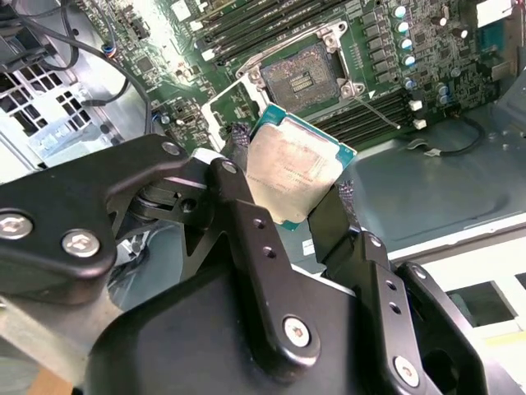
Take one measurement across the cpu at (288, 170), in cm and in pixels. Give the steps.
Physical size ~ 4.2 cm
Edges: (247, 145), (326, 193)
Apparent size = sqrt((326 - 247)**2 + (193 - 145)**2) = 92 px
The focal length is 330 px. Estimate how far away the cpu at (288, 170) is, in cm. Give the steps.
Distance from the camera = focal length * physical size / apparent size = 330 * 4.2 / 92 = 15.1 cm
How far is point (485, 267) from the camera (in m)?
0.219
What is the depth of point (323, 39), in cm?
27.0
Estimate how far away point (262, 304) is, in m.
0.064
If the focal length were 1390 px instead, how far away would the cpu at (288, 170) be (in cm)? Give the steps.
Distance from the camera = focal length * physical size / apparent size = 1390 * 4.2 / 92 = 63.5 cm
